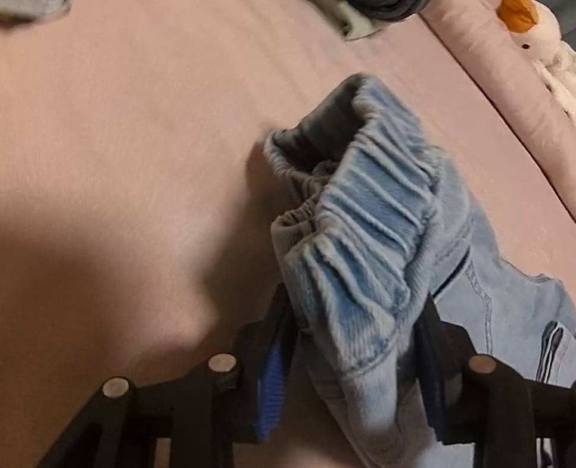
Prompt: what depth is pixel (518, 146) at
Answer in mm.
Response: 426 millimeters

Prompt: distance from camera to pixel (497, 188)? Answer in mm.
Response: 317 millimeters

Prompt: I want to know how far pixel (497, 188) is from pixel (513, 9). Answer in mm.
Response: 453 millimeters

